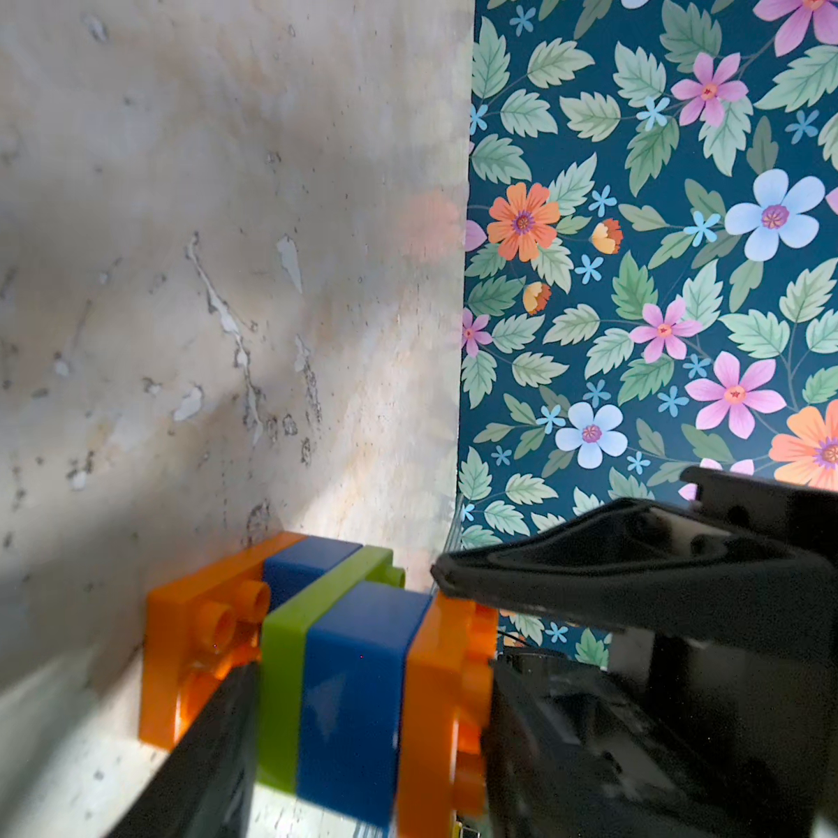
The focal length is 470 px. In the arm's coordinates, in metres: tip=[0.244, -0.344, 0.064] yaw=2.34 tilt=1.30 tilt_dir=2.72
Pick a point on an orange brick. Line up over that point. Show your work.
Orange brick: pixel (447, 679)
Going straight down, the gripper lands at: (229, 659)
Error right in the picture ≈ -0.009 m (measured parallel to the ground, though from here the point appears right of the landing spot)
Error up in the picture ≈ 0.010 m (measured parallel to the ground, though from here the point appears below the landing spot)
Picture right, in the arm's axes = (cos(yaw), sin(yaw)) = (cos(2.34), sin(2.34)) = (-0.696, 0.718)
Picture up, in the arm's axes = (-sin(yaw), cos(yaw)) = (-0.718, -0.696)
Move = error right · picture right + error up · picture up = -0.009 · (-0.696, 0.718) + 0.010 · (-0.718, -0.696) = (-0.001, -0.013) m
New position = tip + move = (0.244, -0.344) + (-0.001, -0.013) = (0.243, -0.357) m
Distance to move = √((-0.001)² + (-0.013)²) = 0.013 m
Lined up to begin with (within 0.02 m)? 0.013 < 0.02, so yes
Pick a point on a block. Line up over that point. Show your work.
Block: pixel (359, 638)
Going straight down, the gripper lands at: (229, 659)
Error right in the picture ≈ -0.007 m (measured parallel to the ground, though from here the point appears right of the landing spot)
Error up in the picture ≈ 0.014 m
Picture right, in the arm's axes = (cos(yaw), sin(yaw)) = (cos(2.34), sin(2.34)) = (-0.696, 0.718)
Picture up, in the arm's axes = (-sin(yaw), cos(yaw)) = (-0.718, -0.696)
Move = error right · picture right + error up · picture up = -0.007 · (-0.696, 0.718) + 0.014 · (-0.718, -0.696) = (-0.005, -0.015) m
New position = tip + move = (0.244, -0.344) + (-0.005, -0.015) = (0.239, -0.359) m
Distance to move = √((-0.005)² + (-0.015)²) = 0.016 m
Lined up to begin with (within 0.02 m)? 0.016 < 0.02, so yes
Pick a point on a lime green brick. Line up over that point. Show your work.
Lime green brick: pixel (368, 565)
Going straight down, the gripper lands at: (229, 659)
Error right in the picture ≈ 0.031 m
Error up in the picture ≈ 0.010 m
Picture right, in the arm's axes = (cos(yaw), sin(yaw)) = (cos(2.34), sin(2.34)) = (-0.696, 0.718)
Picture up, in the arm's axes = (-sin(yaw), cos(yaw)) = (-0.718, -0.696)
Move = error right · picture right + error up · picture up = 0.031 · (-0.696, 0.718) + 0.010 · (-0.718, -0.696) = (-0.029, 0.015) m
New position = tip + move = (0.244, -0.344) + (-0.029, 0.015) = (0.215, -0.329) m
Distance to move = √((-0.029)² + 0.015²) = 0.033 m
Lined up to begin with (within 0.02 m)? 0.033 ≥ 0.02, so no
